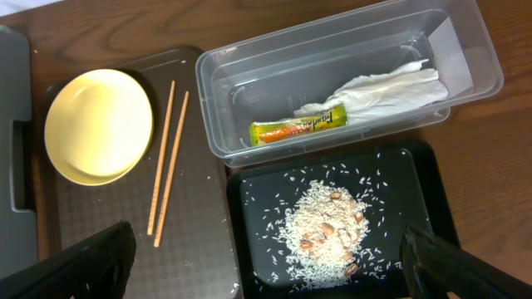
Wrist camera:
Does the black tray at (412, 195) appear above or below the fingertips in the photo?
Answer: above
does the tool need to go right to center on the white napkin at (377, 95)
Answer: yes
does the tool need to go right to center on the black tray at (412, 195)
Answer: yes
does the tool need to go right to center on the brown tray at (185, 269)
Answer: no
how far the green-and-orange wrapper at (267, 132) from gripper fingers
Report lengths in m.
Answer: 0.282m
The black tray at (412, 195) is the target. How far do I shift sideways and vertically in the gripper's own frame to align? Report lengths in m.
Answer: 0.199m right / 0.137m down
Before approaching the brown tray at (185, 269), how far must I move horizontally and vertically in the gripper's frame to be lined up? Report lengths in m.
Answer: 0.114m left / 0.250m down
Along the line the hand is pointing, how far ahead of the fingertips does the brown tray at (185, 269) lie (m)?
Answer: 0.208m
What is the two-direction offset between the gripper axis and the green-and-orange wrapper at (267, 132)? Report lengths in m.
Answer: 0.003m right / 0.063m down
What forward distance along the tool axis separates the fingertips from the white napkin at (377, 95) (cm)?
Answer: 28.9cm
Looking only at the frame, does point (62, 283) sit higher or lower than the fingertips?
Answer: lower
